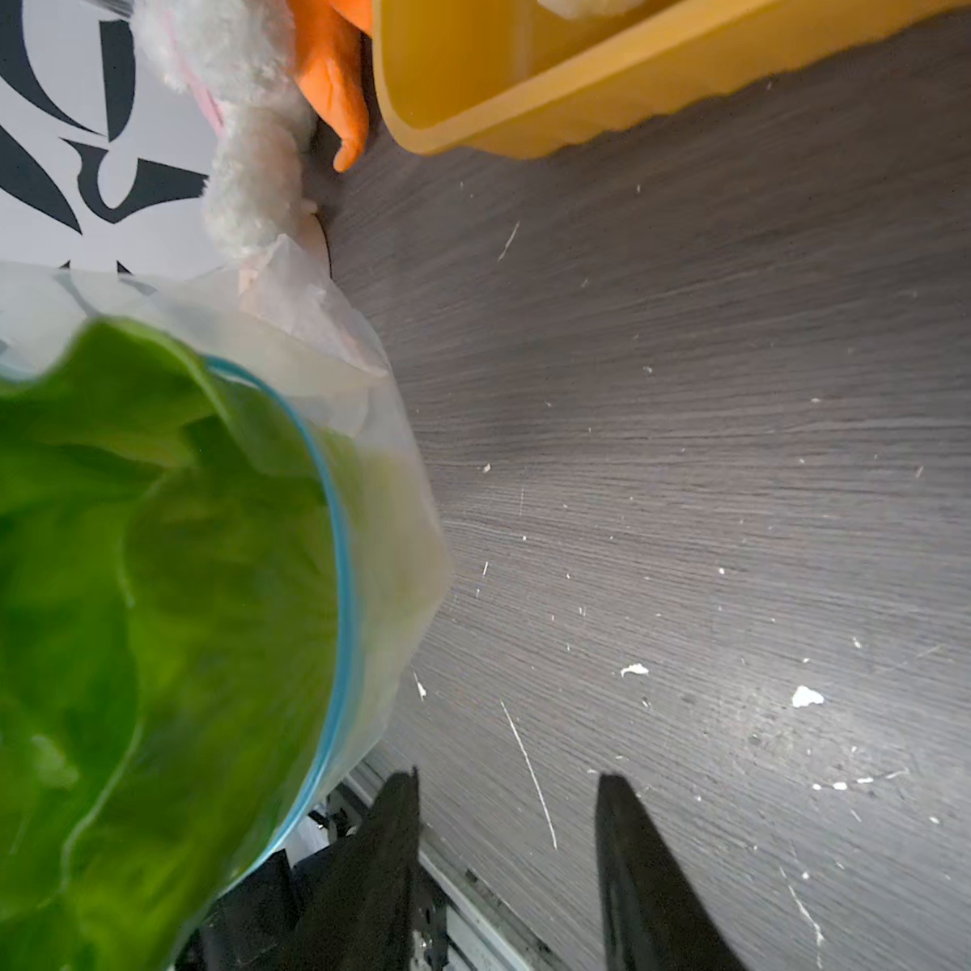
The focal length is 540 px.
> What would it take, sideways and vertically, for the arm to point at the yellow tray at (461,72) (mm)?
Left: 30 millimeters, then up: 136 millimeters.
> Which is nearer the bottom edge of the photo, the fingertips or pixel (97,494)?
The fingertips.
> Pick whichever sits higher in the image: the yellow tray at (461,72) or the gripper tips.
The yellow tray at (461,72).
